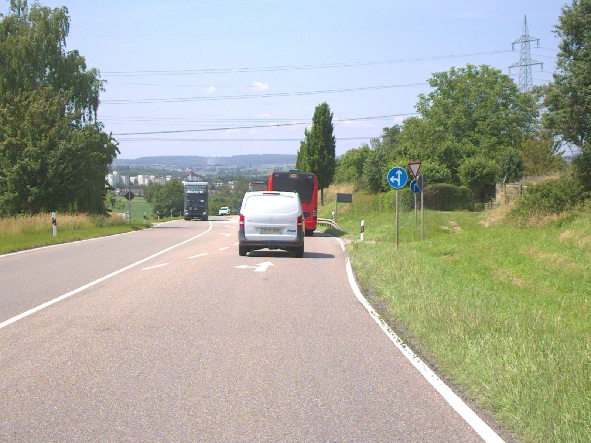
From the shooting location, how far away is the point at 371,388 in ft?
34.4

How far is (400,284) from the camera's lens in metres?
21.5

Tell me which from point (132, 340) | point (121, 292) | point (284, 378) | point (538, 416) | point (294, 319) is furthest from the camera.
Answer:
point (121, 292)

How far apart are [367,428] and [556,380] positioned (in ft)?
5.60

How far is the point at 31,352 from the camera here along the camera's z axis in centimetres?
1271

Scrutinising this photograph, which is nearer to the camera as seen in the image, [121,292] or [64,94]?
[121,292]

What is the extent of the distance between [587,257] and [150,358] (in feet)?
48.6

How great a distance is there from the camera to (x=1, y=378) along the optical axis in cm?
1085

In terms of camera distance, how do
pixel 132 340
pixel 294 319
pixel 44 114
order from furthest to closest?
pixel 44 114, pixel 294 319, pixel 132 340

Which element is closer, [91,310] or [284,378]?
[284,378]

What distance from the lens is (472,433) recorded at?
27.8 ft

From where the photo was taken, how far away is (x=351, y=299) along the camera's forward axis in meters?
20.3

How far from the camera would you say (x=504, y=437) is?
8363mm

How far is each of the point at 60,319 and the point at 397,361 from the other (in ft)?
17.9

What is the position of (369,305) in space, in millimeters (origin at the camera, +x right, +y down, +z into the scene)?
(1126, 1264, 19290)

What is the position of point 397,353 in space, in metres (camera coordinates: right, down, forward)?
(1.05, 1.35, 13.07)

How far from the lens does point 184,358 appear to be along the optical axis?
491 inches

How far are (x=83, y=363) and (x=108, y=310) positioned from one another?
572 cm

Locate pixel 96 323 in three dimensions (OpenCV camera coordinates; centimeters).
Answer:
(-245, 125, 1557)

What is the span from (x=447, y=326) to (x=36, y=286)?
9.98 m

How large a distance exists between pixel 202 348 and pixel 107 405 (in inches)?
149

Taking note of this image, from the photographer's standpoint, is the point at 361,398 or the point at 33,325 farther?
the point at 33,325

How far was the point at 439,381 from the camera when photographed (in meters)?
10.9
